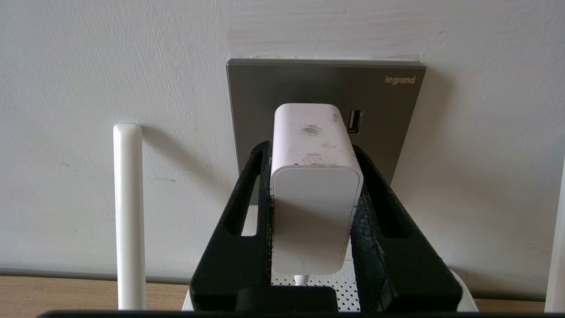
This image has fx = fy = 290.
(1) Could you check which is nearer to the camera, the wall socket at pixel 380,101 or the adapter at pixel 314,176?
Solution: The adapter is in front.
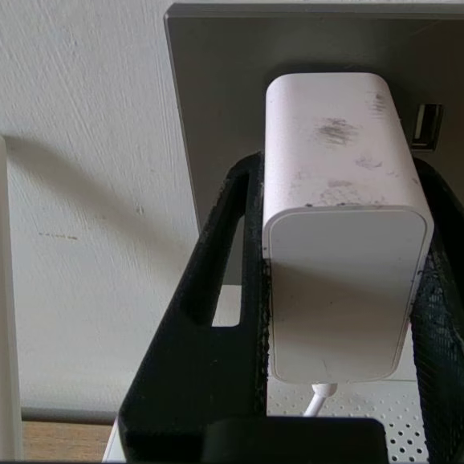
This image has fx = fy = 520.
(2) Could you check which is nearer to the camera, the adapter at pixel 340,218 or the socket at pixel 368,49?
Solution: The adapter is in front.
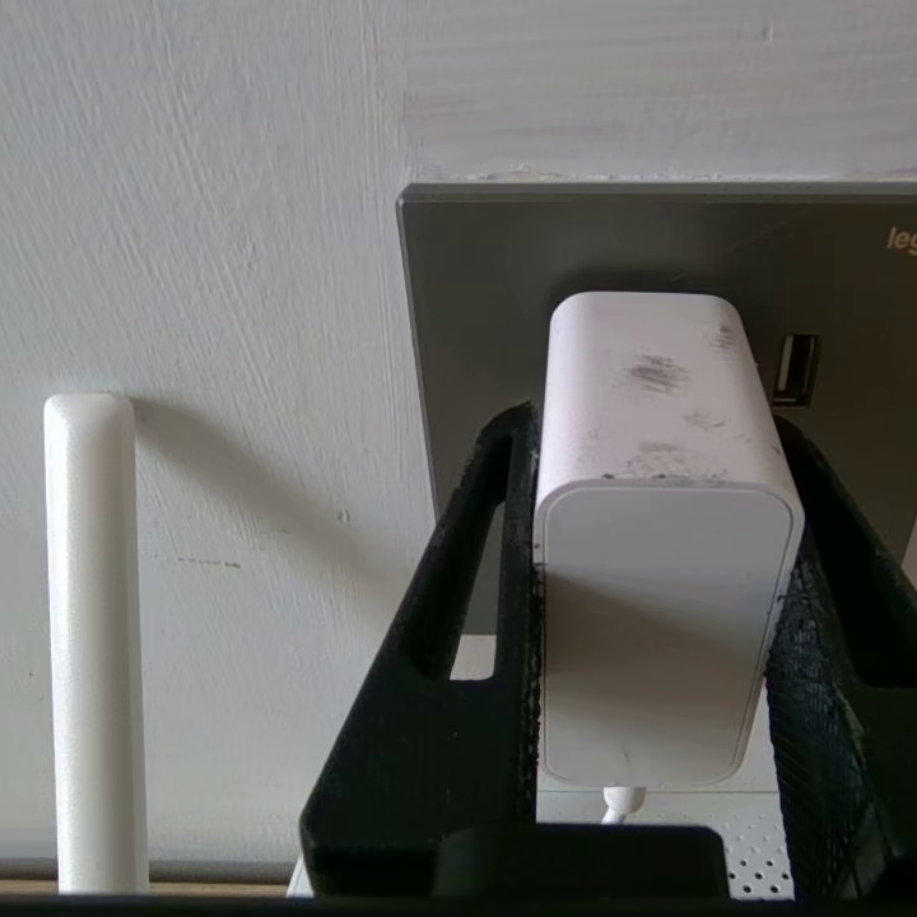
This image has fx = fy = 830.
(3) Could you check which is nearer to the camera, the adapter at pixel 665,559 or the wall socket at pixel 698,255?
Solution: The adapter is in front.
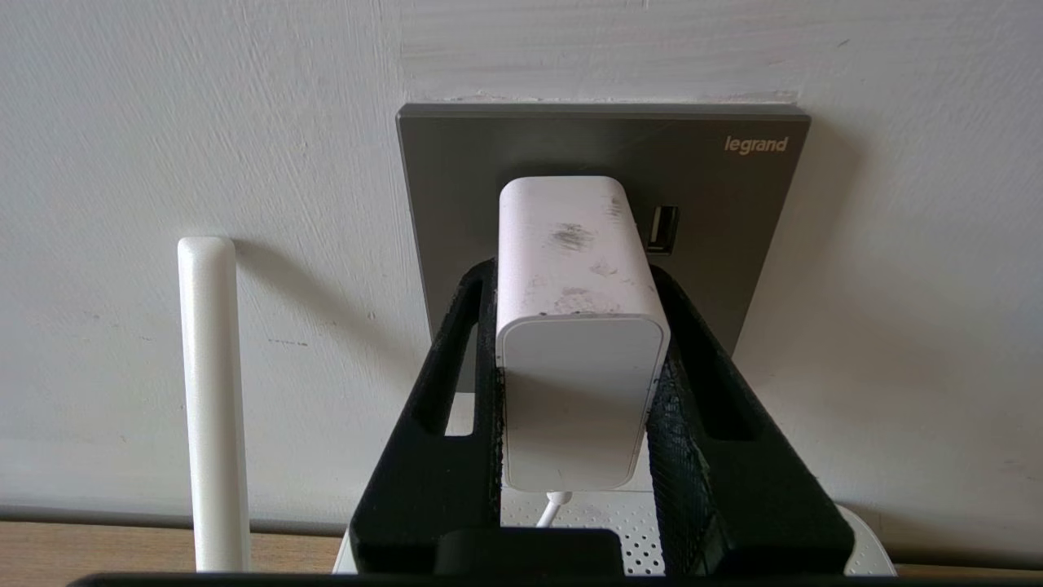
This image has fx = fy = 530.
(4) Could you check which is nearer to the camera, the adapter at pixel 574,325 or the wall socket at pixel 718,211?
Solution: The adapter is in front.
